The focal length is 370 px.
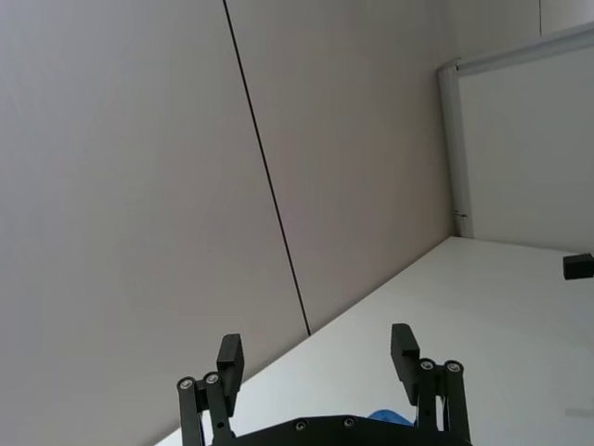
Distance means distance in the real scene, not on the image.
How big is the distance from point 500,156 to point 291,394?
54.7cm

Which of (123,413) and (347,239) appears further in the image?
(347,239)

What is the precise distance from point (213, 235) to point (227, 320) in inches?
4.55

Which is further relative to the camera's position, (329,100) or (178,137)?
(329,100)

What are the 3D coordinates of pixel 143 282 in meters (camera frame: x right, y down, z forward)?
(-0.176, 0.073, 0.414)

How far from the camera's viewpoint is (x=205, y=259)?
0.46 metres

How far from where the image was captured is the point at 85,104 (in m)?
0.37

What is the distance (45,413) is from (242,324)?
22.8 centimetres

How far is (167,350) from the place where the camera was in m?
0.43

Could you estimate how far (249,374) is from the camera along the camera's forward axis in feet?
1.67

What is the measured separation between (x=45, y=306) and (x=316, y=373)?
0.32m

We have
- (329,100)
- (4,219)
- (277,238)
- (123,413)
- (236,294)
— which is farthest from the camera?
(329,100)

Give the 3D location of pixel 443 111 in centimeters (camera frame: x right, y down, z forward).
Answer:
(29.5, -21.5, 74.1)

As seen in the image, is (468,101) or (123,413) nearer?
(123,413)

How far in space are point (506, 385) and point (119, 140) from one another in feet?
1.62

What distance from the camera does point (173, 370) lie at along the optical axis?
0.44 metres

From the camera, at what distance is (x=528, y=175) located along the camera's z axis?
0.64m

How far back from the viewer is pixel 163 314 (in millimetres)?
431

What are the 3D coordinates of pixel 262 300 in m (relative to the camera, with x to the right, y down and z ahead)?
(-0.051, 0.117, 0.515)

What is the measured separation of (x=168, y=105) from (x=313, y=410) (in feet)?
1.27

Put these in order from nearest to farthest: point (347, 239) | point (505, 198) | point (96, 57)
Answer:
point (96, 57) < point (347, 239) < point (505, 198)

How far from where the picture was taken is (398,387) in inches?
16.66

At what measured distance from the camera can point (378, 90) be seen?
0.63 metres
